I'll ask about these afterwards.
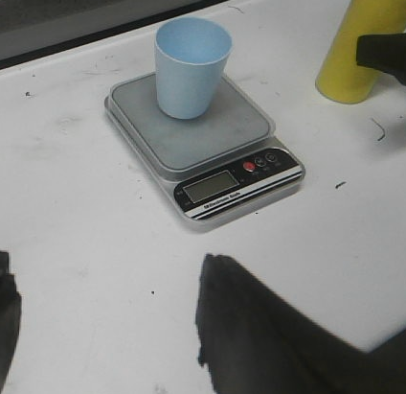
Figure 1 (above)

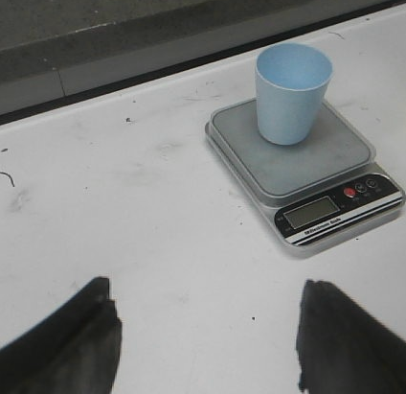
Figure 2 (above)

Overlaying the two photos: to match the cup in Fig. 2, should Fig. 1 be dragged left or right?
Right.
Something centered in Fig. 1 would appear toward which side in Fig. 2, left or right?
Right.
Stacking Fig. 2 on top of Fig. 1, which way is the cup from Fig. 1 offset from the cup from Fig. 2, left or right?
Left.
